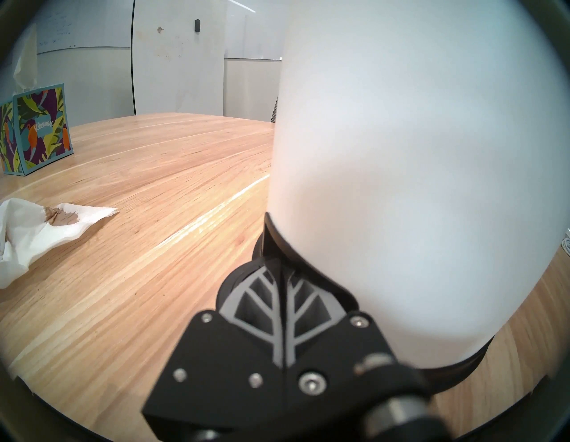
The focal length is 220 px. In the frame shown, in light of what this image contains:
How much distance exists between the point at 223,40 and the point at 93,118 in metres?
1.658

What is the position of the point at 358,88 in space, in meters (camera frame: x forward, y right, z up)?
(0.064, 0.024, 0.040)

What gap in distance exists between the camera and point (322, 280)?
8.9 cm

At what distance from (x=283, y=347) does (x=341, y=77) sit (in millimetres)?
89

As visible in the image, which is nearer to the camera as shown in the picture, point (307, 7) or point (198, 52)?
point (307, 7)

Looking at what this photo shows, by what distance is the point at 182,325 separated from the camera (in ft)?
0.347

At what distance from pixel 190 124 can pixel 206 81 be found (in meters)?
2.117

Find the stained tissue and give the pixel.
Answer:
[47,235]

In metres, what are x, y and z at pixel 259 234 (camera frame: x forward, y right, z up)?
(0.184, -0.019, -0.017)

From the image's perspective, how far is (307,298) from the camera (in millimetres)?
82

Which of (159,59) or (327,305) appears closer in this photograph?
(327,305)

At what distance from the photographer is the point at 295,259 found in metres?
0.098

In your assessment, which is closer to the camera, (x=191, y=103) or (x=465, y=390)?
(x=465, y=390)

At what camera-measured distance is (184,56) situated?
74.86 inches

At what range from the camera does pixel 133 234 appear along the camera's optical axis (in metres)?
0.164

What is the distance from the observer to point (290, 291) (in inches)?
3.47

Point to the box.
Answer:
(39, 130)

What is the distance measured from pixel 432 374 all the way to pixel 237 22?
333.3 centimetres

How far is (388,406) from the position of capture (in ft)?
0.123
